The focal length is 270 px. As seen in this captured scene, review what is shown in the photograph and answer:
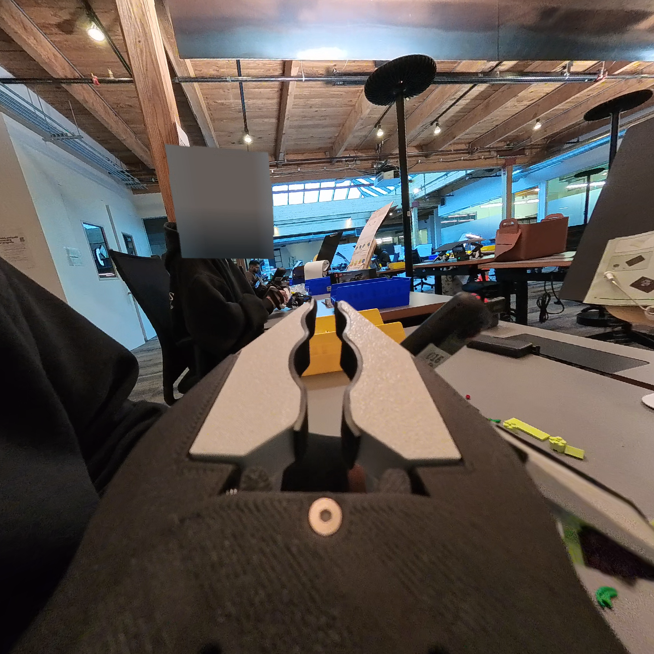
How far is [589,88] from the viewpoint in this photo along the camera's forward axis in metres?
4.351

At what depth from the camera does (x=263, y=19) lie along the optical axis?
1887 millimetres

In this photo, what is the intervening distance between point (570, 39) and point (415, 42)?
144.9cm

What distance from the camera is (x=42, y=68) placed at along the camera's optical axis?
3.069 m

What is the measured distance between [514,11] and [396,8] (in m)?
1.001

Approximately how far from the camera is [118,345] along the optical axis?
0.331m

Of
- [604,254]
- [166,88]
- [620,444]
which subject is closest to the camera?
[620,444]

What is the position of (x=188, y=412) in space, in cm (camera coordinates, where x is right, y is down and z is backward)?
(-3.7, 2.3, -7.4)

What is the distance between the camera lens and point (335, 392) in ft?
1.830

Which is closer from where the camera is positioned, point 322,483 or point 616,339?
point 322,483

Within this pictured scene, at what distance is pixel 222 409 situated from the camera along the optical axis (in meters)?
0.075

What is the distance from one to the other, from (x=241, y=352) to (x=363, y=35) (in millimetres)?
2957

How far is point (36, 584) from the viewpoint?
0.165 meters

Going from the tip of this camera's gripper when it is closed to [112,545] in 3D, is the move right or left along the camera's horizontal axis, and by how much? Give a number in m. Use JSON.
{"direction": "left", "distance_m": 0.038}

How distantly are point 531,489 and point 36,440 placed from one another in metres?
0.305

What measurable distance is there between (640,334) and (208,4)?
3.587m

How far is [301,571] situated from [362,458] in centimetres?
3.3

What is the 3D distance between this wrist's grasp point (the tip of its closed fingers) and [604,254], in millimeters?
526

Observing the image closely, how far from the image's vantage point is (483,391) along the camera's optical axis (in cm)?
48.2

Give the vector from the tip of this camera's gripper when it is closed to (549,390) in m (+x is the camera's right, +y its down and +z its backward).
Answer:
(0.371, 0.121, -0.306)

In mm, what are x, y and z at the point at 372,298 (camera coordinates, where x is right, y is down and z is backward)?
(170, -106, -1024)

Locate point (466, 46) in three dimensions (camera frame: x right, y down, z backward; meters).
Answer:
(1.128, -2.260, -2.213)

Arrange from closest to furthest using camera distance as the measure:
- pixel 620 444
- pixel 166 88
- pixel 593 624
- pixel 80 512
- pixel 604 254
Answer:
pixel 593 624
pixel 80 512
pixel 620 444
pixel 604 254
pixel 166 88

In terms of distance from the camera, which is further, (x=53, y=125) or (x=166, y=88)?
(x=53, y=125)

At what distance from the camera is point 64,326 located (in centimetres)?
27.9

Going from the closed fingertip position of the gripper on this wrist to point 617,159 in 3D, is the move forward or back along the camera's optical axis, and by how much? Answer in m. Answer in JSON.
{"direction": "forward", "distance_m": 0.301}

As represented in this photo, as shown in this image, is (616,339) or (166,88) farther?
(616,339)
